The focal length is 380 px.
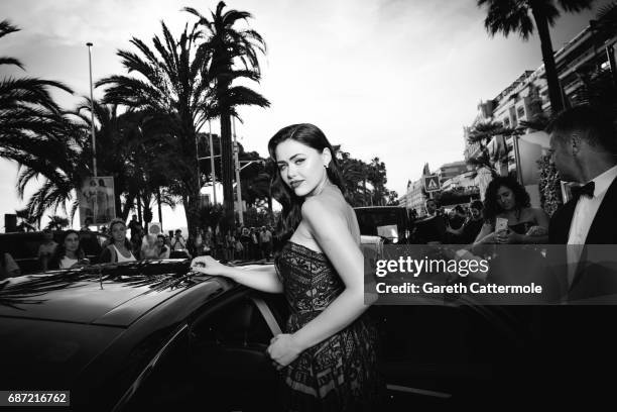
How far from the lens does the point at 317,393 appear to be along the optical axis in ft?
4.09

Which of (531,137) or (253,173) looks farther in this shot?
(253,173)

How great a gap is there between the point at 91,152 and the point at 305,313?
19458mm

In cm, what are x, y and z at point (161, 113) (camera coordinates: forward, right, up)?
(1235, -474, 298)

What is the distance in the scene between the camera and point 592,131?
187cm

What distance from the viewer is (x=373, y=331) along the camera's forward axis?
145 centimetres

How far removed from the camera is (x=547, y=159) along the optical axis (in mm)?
15359

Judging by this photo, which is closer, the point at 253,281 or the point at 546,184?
the point at 253,281

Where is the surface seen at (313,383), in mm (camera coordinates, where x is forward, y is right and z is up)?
(1256, 15, -581)

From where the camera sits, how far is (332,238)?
47.6 inches

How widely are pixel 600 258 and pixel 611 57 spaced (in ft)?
126

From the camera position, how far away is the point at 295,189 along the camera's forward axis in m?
1.44

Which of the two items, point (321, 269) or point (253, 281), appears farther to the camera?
point (253, 281)

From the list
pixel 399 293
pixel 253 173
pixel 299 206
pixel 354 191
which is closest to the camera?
pixel 299 206

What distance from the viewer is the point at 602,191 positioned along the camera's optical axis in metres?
1.89

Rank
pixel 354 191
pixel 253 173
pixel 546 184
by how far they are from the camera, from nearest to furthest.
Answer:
pixel 546 184
pixel 253 173
pixel 354 191

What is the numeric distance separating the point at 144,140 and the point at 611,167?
55.0 ft

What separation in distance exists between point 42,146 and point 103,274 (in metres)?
9.84

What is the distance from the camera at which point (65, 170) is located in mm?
10305

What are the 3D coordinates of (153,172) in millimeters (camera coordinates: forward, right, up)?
(15688, -6352, 1386)

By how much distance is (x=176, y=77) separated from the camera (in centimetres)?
1227

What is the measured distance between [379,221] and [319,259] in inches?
410

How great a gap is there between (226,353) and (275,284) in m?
0.36
